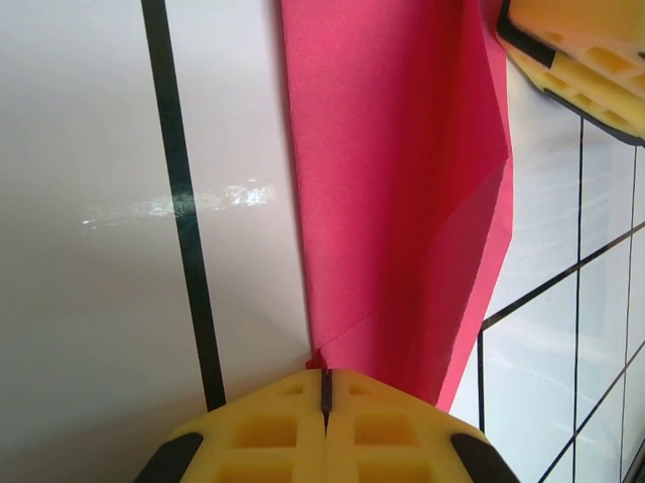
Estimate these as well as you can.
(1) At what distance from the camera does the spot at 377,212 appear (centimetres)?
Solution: roughly 9.8 centimeters
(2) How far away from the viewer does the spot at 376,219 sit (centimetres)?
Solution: roughly 9.8 centimeters
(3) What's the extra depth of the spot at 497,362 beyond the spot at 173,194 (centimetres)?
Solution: roughly 8.5 centimeters
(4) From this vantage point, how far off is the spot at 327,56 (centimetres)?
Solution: roughly 8.5 centimeters
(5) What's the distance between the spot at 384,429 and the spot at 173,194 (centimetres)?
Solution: roughly 5.7 centimeters
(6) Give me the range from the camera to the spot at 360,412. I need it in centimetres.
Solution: roughly 7.1 centimeters
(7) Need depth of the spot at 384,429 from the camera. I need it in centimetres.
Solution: roughly 7.3 centimeters
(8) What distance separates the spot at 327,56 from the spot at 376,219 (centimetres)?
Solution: roughly 3.9 centimeters
